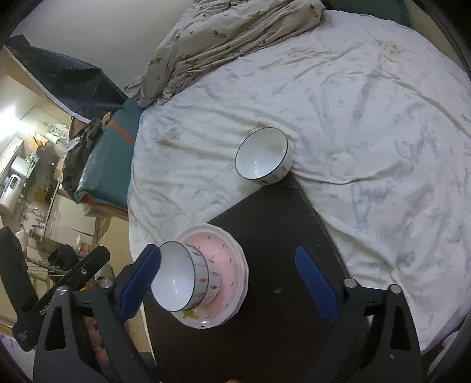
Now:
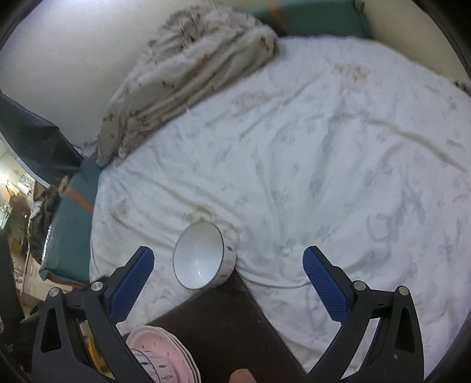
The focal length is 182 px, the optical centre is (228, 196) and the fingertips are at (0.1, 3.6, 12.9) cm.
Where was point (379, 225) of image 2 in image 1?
[405, 148]
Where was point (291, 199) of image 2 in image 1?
[338, 121]
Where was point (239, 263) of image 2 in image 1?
[295, 165]
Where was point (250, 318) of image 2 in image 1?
[301, 213]
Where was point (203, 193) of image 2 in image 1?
[262, 114]
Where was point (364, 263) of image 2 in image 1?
[395, 170]
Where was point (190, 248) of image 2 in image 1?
[254, 148]
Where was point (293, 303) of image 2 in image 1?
[341, 197]
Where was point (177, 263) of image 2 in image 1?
[240, 161]
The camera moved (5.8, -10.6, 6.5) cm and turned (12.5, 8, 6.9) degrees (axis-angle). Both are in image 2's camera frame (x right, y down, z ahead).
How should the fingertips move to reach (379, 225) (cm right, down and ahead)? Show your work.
In image 1: (405, 148)
Lens distortion: too large to triangulate
Depth by eye ≈ 17.5 cm
Right of the camera ≈ 20.0 cm
Down from the camera ≈ 3.9 cm
From the fingertips = (right, down, depth) - fingertips = (20.0, 3.9, 17.5) - (0.1, 3.6, 12.9) = (19.9, 0.3, 4.6) cm
Between the fingers? no
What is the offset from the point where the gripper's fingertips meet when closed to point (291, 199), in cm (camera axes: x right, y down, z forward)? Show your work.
In image 1: (338, 121)
Lens distortion: too large to triangulate
Depth by eye ≈ 27.6 cm
Right of the camera ≈ 10.0 cm
Down from the camera ≈ 0.5 cm
From the fingertips = (right, down, depth) - fingertips = (10.0, 0.5, 27.6) - (0.1, 3.6, 12.9) = (9.9, -3.1, 14.7) cm
Between the fingers? no
